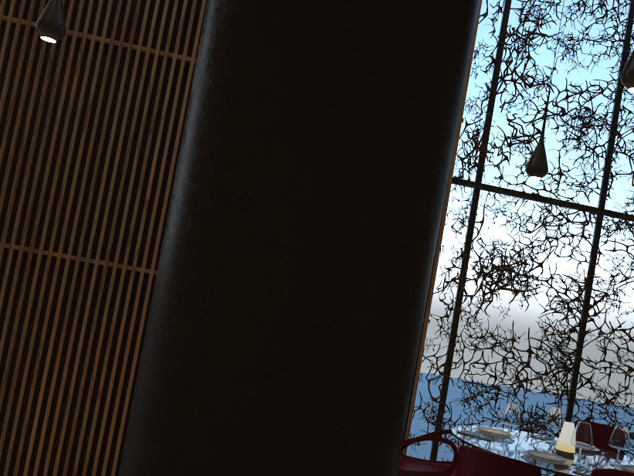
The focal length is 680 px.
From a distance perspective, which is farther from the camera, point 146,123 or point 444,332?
point 444,332

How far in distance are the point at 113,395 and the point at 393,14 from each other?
5.80 metres

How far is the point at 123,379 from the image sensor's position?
593cm

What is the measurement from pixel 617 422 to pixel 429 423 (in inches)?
73.7

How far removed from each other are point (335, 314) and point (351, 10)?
28cm

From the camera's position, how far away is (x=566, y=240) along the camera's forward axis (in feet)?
23.1

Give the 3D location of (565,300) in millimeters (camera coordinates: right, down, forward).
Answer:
(2555, 639, 7009)

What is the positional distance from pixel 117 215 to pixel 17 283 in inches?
40.2

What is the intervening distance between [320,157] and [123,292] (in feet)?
18.5

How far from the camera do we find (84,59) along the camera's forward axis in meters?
6.07

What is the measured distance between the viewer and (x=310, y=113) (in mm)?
624

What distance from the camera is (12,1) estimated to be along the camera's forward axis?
19.6 feet

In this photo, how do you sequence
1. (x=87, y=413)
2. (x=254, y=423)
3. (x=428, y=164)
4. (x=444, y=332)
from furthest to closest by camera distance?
(x=444, y=332) → (x=87, y=413) → (x=428, y=164) → (x=254, y=423)

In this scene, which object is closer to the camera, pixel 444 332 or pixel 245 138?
pixel 245 138

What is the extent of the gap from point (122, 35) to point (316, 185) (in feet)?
19.6

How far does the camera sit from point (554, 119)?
23.4ft

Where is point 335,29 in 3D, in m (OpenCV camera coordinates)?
(0.02, -0.19, 0.63)

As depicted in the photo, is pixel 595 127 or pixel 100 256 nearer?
pixel 100 256

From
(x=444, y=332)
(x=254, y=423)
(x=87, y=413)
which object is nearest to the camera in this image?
(x=254, y=423)

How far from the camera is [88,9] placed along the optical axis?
605 centimetres

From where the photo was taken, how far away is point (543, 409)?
6.45 meters

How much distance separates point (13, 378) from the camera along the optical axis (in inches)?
226

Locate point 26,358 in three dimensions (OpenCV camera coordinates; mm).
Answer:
(-2483, 1027, 5828)
